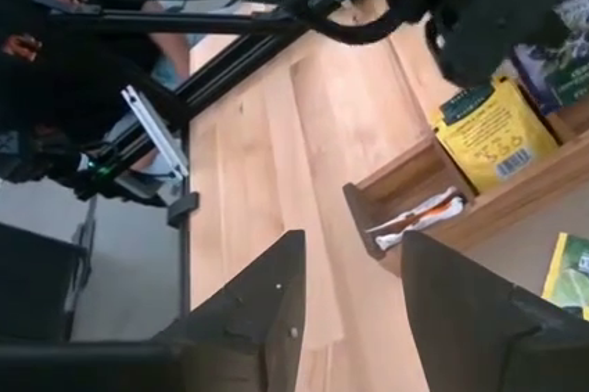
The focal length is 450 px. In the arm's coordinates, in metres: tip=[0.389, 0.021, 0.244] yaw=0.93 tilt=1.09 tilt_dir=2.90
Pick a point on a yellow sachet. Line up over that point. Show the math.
Yellow sachet: at (494, 129)
Where the gripper would land: (575, 387)
Gap right in the picture ≈ 0.005 m, after correcting for the viewing angle (in raw pixels, the point is left of the landing spot)
Gap up in the picture ≈ 0.169 m
Picture right, in the arm's axes = (cos(yaw), sin(yaw)) = (cos(0.93), sin(0.93)) = (0.598, 0.802)
Picture up, in the arm's axes = (-sin(yaw), cos(yaw)) = (-0.802, 0.598)
Move = gap right × picture right + gap up × picture up = 0.005 × (0.598, 0.802) + 0.169 × (-0.802, 0.598) = (-0.133, 0.105) m
New position = tip + move = (0.389, 0.021) + (-0.133, 0.105) = (0.256, 0.126) m
Distance to move = √((-0.133)² + 0.105²) = 0.169 m
Already lined up (within 0.02 m)? 0.169 ≥ 0.02, so no
